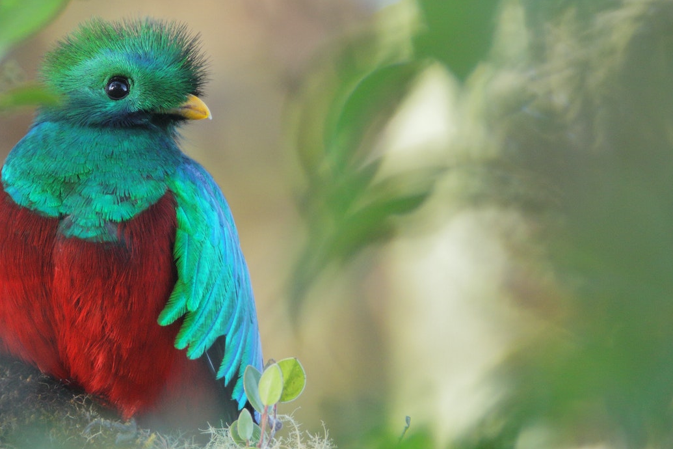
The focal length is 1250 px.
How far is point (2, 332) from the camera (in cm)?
62.2
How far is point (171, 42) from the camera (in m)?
0.675
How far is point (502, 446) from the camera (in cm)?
34.2
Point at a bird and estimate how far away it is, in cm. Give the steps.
Position in the image: (118, 237)
Endpoints: (93, 21), (146, 421)
Size in pixels = sqrt((146 - 93)^2 + (421 - 21)^2) = 403 px
Real size: about 20.0 cm
Depth = focal length * real size / size in pixels = 1250 * 20.0 / 403 = 62.0 cm
